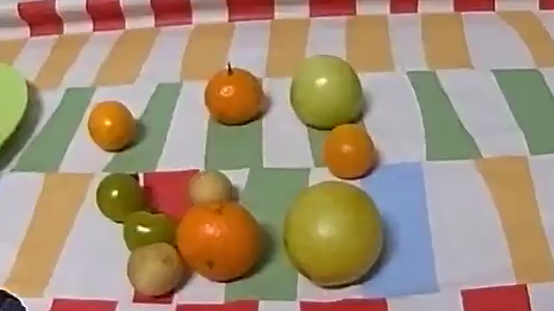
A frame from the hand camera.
[request] If the photo is flipped horizontally, on which side of the small orange near (222, 243) would the green apple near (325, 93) appear: right or left?
[reply] Left.
[request] Viewed upside down, would the small orange near (222, 243) look higher in the photo than the green apple?
[reply] Yes.
[request] Reading the photo as a north-up map, which of the small orange near (222, 243) or the green apple would you reach first when walking in from its northern edge?
[reply] The green apple.
[request] To keep a tool well away from the small orange near (222, 243), on which side of the green apple should it wait, right or left in the image?
[reply] Right.
